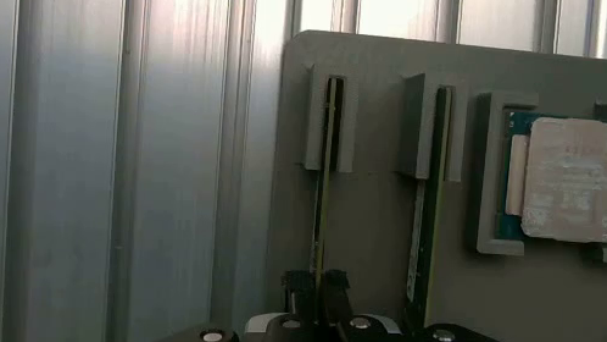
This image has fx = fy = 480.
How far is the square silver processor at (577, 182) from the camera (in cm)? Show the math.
Physical span ≈ 4.3 cm
Endpoints: (574, 241), (582, 119)
Apparent span = √((582 − 574)² + (241 − 119)²) = 122 px
Distance from the camera = focal length × physical span ÷ apparent span = 480 × 4.3 ÷ 122 = 16.9 cm
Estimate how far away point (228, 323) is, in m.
0.18
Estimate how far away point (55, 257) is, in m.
0.18
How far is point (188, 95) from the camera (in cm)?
18.3
